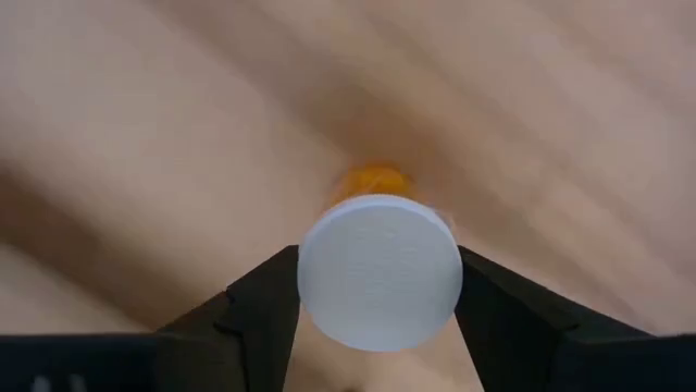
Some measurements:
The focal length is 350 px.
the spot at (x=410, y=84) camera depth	14.3 cm.
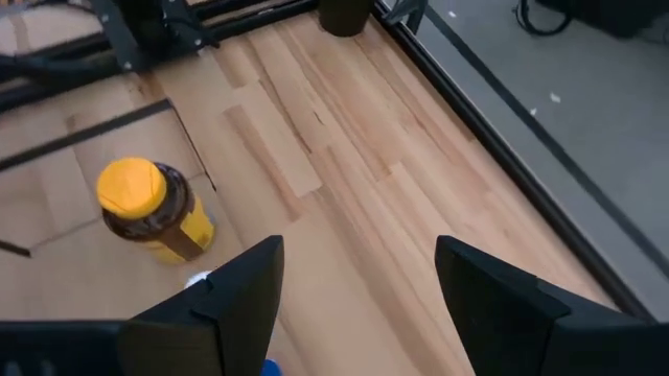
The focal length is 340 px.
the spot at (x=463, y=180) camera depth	50.2 cm.
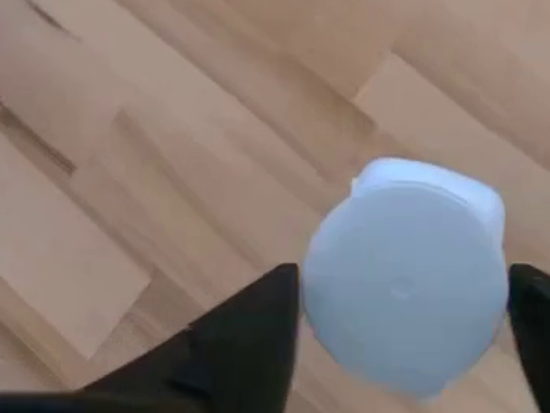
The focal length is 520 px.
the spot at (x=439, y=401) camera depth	17.9 cm.
